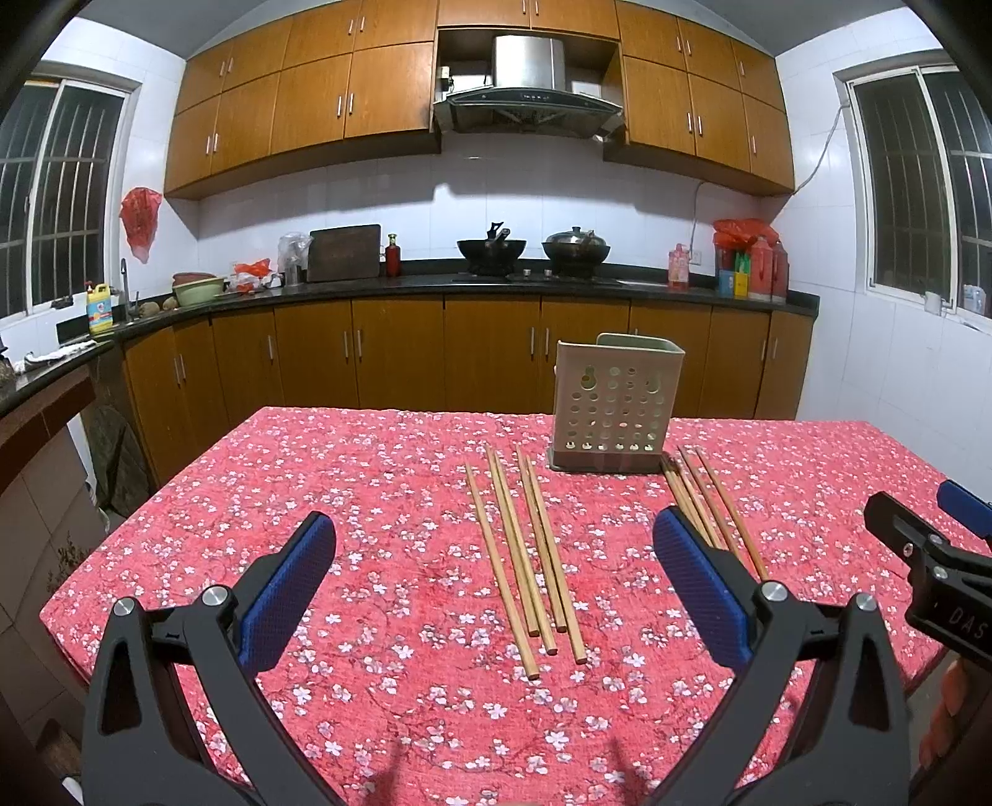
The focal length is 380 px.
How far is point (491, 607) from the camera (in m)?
0.236
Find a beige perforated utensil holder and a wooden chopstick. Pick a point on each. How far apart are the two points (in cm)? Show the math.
Beige perforated utensil holder: at (618, 384), depth ≈ 37.2 cm
Wooden chopstick: at (532, 673), depth ≈ 18.1 cm
Gap in the image plane ≈ 20.3 cm
Depth gap = 37.2 - 18.1 = 19.1 cm
Straight-line distance = √(gap in the image plane² + depth gap²) = √(20.3² + 19.1²) = 27.9 cm
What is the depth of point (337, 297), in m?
1.409
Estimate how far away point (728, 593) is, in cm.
6.9
